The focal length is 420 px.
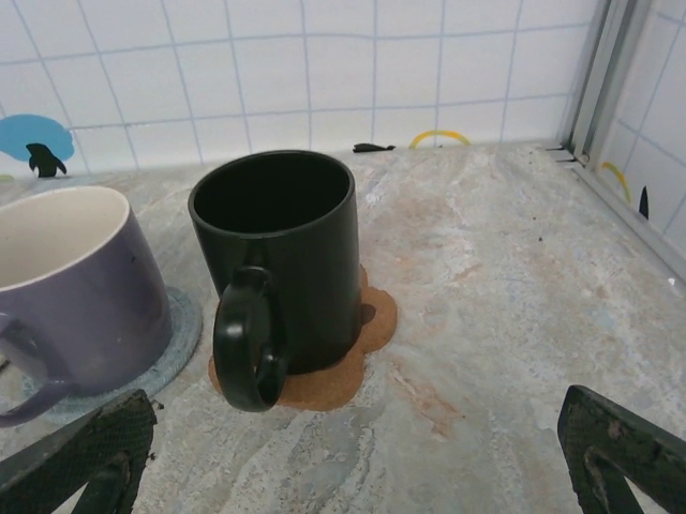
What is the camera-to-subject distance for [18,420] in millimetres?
179

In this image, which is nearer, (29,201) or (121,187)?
(29,201)

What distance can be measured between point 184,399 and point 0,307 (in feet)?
0.323

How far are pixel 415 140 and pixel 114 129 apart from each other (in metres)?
0.349

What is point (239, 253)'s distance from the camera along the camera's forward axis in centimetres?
17.6

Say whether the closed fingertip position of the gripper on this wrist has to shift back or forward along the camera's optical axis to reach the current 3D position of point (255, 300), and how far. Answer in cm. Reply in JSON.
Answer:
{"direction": "forward", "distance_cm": 7.4}

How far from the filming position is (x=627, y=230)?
33.1cm

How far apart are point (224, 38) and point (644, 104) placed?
41.9 cm

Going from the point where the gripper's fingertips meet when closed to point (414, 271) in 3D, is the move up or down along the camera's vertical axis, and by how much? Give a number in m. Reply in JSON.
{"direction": "up", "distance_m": 0.025}

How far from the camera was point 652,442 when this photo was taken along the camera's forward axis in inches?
2.63

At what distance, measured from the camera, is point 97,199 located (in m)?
0.233

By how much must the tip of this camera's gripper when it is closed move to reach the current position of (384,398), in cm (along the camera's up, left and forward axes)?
(-4.1, -1.8, 13.0)

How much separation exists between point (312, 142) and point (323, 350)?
0.332m

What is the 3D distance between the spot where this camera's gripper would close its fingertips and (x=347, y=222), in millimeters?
111

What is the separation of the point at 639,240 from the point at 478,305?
15.4 centimetres

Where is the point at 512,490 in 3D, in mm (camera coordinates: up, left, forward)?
(-104, -74, 185)

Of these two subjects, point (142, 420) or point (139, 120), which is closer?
point (142, 420)

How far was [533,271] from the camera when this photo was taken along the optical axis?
29.6 cm

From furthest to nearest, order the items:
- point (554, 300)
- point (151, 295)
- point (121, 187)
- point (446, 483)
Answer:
point (121, 187) → point (554, 300) → point (151, 295) → point (446, 483)

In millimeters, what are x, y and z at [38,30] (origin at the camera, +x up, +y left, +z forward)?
(226, 307, 412)

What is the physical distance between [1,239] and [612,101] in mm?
537

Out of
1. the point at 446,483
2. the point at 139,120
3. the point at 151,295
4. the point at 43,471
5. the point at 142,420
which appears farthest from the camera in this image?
the point at 139,120

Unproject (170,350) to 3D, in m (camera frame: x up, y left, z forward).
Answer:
(-0.056, 0.105, 0.250)

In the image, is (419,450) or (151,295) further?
(151,295)

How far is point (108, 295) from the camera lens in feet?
0.650

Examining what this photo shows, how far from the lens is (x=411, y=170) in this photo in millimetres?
422

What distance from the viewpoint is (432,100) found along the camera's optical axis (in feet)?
1.545
